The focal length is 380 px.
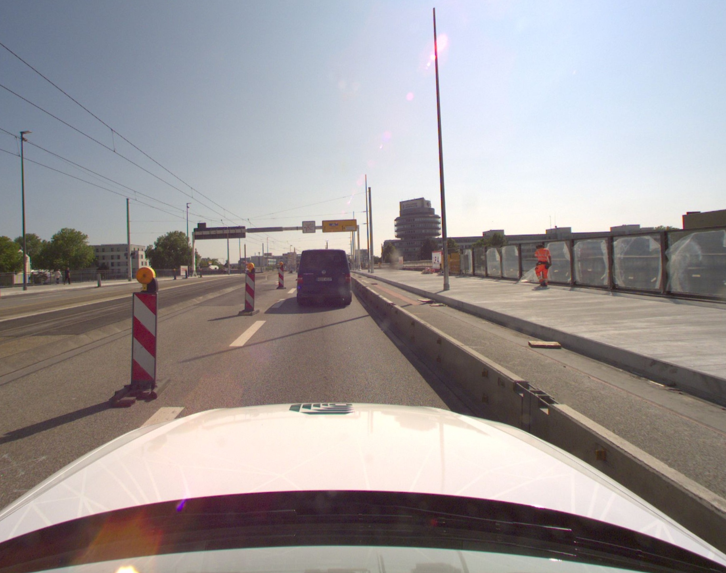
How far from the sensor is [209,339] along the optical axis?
7394 mm

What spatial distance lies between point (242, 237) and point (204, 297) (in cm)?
5227

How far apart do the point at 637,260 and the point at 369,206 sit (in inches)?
1295

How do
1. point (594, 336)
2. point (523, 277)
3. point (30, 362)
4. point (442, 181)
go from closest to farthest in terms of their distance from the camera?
1. point (30, 362)
2. point (594, 336)
3. point (442, 181)
4. point (523, 277)

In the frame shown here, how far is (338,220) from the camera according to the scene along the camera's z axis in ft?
211

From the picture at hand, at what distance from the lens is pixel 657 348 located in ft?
20.1

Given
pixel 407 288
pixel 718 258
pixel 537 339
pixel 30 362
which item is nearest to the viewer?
pixel 30 362

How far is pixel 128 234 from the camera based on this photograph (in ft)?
137

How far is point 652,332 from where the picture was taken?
7.21 meters

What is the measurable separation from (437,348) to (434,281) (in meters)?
17.5

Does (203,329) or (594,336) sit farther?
(203,329)

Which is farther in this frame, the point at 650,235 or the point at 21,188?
the point at 21,188

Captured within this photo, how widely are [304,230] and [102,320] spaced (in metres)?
56.3

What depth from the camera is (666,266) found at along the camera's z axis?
39.0 ft

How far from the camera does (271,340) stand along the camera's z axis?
299 inches

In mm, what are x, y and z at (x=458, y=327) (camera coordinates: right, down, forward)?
(2051, 874, 9002)

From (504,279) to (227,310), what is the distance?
14828 mm

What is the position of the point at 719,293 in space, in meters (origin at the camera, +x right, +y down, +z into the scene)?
(8.56, 0.10, 10.61)

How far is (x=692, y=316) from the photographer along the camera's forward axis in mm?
8463

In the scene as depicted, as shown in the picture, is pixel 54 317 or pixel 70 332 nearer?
pixel 70 332

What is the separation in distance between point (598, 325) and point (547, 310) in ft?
6.83

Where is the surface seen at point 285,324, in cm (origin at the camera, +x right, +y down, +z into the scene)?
(-191, 90, 920)

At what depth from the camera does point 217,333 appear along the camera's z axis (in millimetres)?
8019
